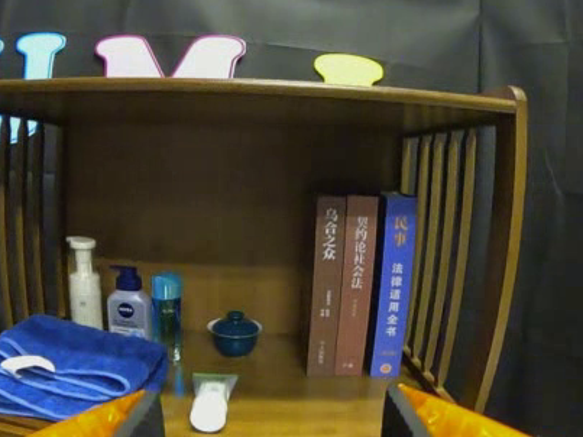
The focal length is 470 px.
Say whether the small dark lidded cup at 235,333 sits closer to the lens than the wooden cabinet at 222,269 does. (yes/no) Yes.
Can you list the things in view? There are three books, a towel, three bottles, a tube, a small lidded pot, a wooden shelf, colourful letter-like shapes on top and orange gripper fingers.
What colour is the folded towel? Blue with white edging
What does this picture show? A robot gripper's orange fingers reach toward a wooden shelf holding toiletries, a towel, a small lidded pot and some books, with a dark cloth behind it.
